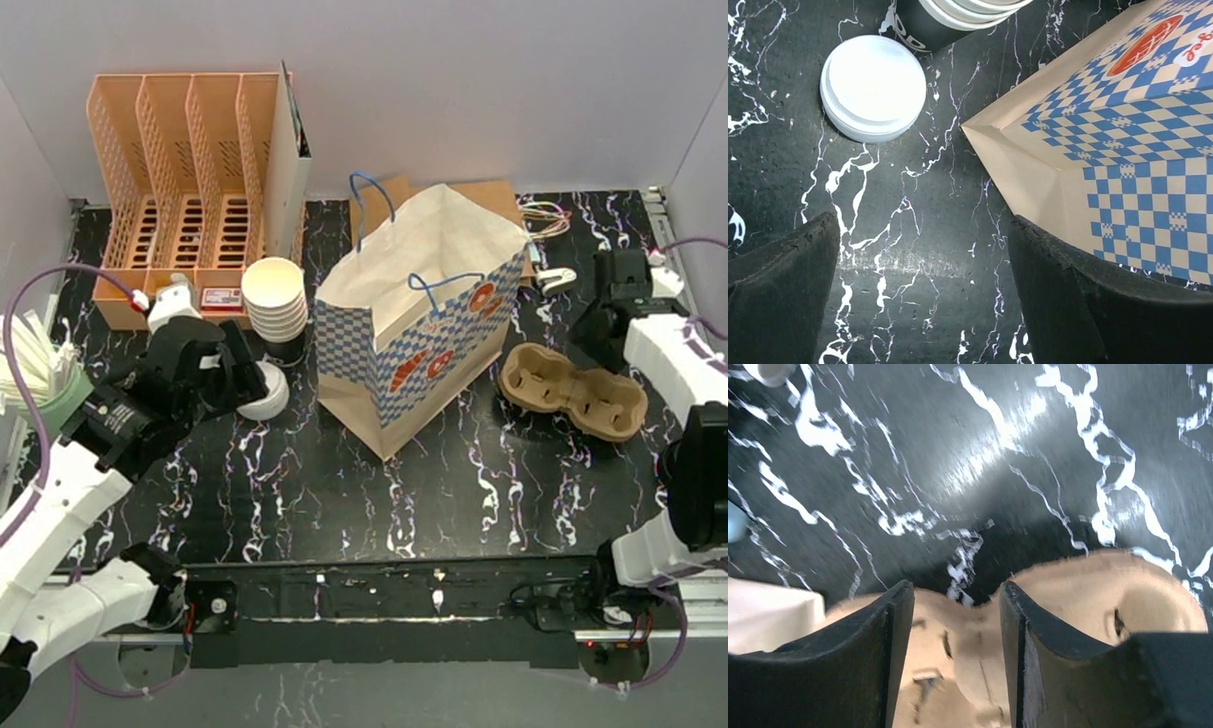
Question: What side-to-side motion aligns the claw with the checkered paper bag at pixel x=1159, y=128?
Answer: 13.3 cm right, roughly.

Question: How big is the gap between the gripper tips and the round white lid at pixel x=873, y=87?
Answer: 17.9 cm in a straight line.

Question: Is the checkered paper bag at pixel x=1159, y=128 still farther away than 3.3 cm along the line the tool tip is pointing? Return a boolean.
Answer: true

